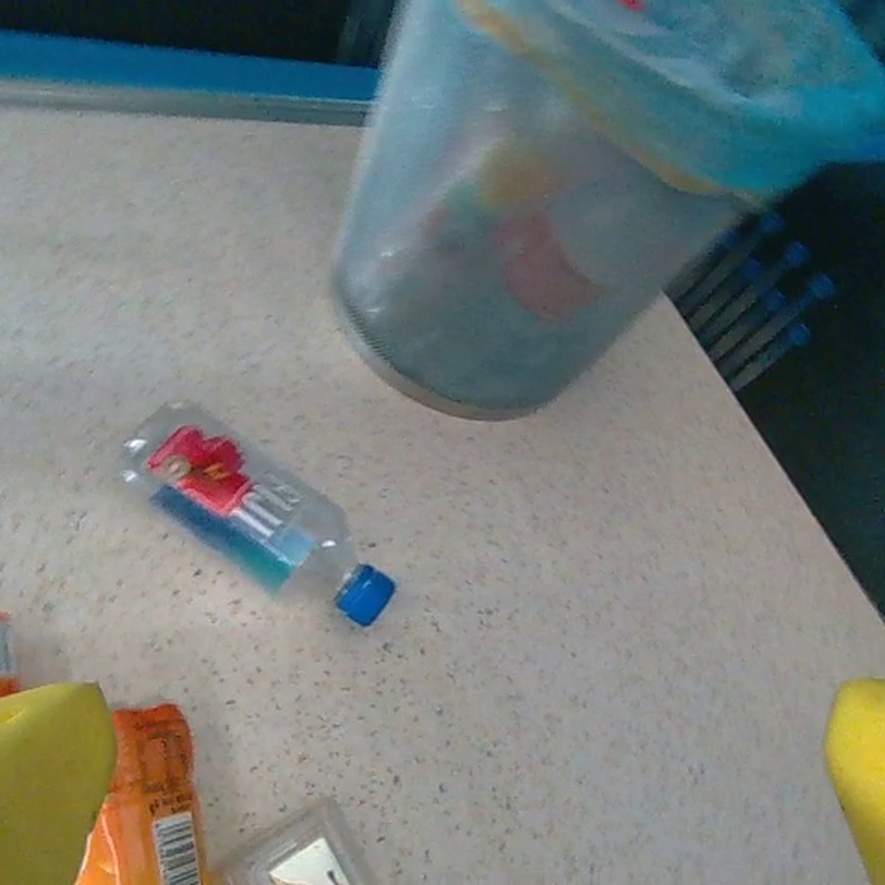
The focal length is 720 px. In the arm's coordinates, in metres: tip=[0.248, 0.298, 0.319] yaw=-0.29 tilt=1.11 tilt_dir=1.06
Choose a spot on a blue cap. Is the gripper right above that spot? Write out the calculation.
Blue cap: pixel (369, 589)
Spot straight below the gripper: (185, 879)
Gap right in the image: about 0.064 m
Gap up in the image: about 0.136 m
Image right, in the arm's axes = (cos(yaw), sin(yaw)) = (cos(-0.29), sin(-0.29)) = (0.958, -0.286)
Image up, in the arm's axes = (-sin(yaw), cos(yaw)) = (0.286, 0.958)
Move = gap right * image right + gap up * image up = 0.064 * (0.958, -0.286) + 0.136 * (0.286, 0.958) = (0.100, 0.112) m
New position = tip + move = (0.248, 0.298) + (0.100, 0.112) = (0.348, 0.410) m
Length of the move = sqrt(0.100^2 + 0.112^2) = 0.150 m
Lined up (within 0.02 m)? 0.150 >= 0.02, so no
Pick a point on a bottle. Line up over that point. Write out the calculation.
Bottle: pixel (198, 471)
Spot straight below the gripper: (185, 879)
Gap right in the image: about -0.036 m
Gap up in the image: about 0.179 m
Image right, in the arm's axes = (cos(yaw), sin(yaw)) = (cos(-0.29), sin(-0.29)) = (0.958, -0.286)
Image up, in the arm's axes = (-sin(yaw), cos(yaw)) = (0.286, 0.958)
Move = gap right * image right + gap up * image up = -0.036 * (0.958, -0.286) + 0.179 * (0.286, 0.958) = (0.017, 0.182) m
New position = tip + move = (0.248, 0.298) + (0.017, 0.182) = (0.265, 0.480) m
Length of the move = sqrt(0.017^2 + 0.182^2) = 0.183 m
Lined up already (within 0.02 m)? 0.183 >= 0.02, so no
